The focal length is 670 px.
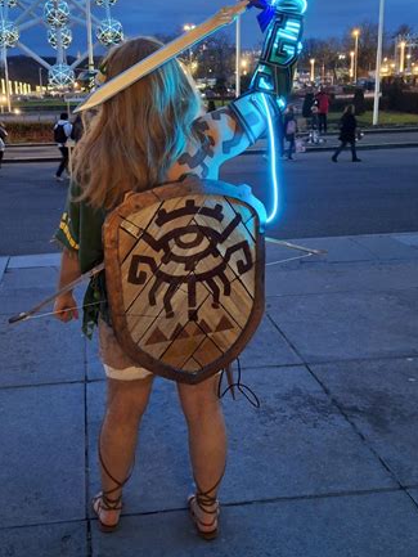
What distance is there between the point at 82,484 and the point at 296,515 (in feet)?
3.06

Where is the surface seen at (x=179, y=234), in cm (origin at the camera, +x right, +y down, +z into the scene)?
(-10, -14, 213)

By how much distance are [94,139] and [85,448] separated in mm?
1655

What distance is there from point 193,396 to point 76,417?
132cm

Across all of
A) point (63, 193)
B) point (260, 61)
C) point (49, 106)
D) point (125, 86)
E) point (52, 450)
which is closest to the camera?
point (125, 86)

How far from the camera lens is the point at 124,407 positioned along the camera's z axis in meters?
2.39

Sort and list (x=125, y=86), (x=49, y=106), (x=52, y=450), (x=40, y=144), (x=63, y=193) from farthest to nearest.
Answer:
(x=49, y=106), (x=40, y=144), (x=63, y=193), (x=52, y=450), (x=125, y=86)

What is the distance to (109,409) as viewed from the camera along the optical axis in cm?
242

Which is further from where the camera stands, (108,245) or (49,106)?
(49,106)

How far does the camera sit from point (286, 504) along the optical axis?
2.80 meters

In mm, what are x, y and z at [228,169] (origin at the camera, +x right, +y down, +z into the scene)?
(444, -2549, 15517)

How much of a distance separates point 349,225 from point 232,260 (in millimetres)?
7155

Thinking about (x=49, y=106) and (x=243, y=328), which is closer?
(x=243, y=328)

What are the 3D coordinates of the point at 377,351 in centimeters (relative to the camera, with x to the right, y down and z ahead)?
(108, 47, 434)

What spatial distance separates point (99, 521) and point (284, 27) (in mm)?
2046

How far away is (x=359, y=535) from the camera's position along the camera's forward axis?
8.58 ft

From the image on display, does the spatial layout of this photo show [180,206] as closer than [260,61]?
Yes

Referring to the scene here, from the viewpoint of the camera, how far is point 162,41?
2322 millimetres

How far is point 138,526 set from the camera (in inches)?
105

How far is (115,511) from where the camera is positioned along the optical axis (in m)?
2.61

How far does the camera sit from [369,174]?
14520 mm

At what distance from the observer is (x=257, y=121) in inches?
96.9

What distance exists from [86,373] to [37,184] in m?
10.5
